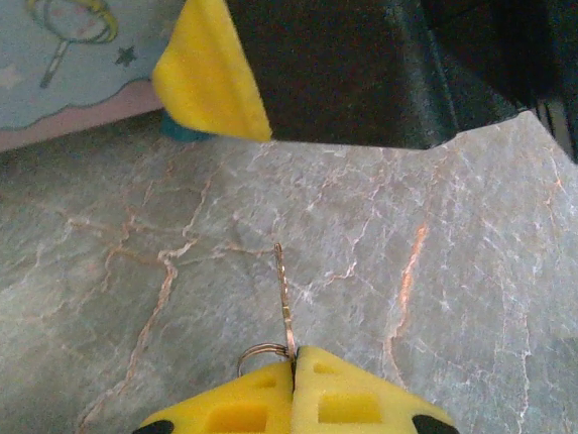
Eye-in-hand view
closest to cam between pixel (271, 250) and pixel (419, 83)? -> Pixel (419, 83)
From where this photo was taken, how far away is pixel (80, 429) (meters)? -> 0.097 m
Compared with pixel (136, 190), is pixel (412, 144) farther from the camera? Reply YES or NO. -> NO
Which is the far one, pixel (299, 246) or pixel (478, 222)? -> Pixel (478, 222)
